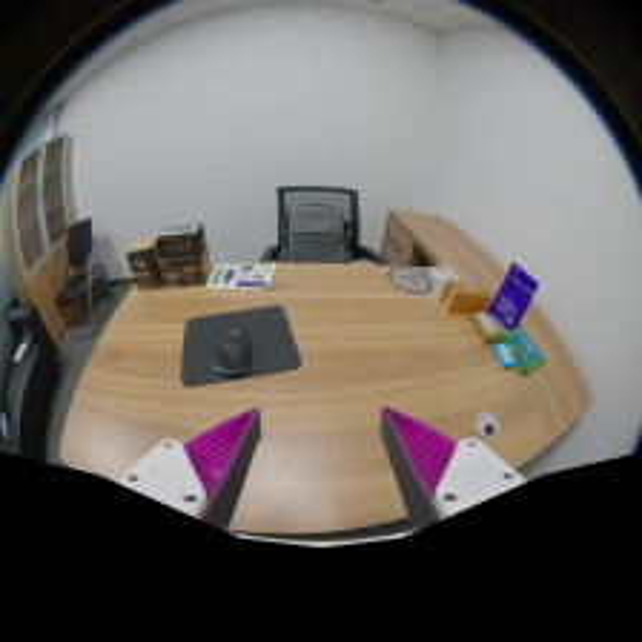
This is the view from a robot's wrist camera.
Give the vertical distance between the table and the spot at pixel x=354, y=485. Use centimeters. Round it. around 0 centimeters
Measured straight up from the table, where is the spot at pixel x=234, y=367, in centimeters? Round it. around 3 centimeters
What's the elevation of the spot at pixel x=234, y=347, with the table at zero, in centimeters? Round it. around 5 centimeters
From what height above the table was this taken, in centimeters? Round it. around 41 centimeters
